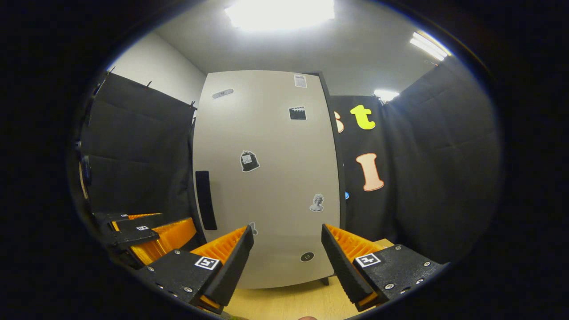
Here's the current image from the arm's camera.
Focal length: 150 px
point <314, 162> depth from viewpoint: 30.2 centimetres
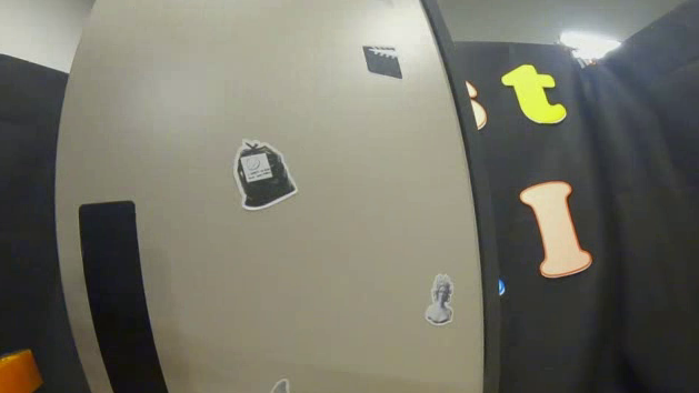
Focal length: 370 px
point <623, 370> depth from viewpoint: 66.9 centimetres
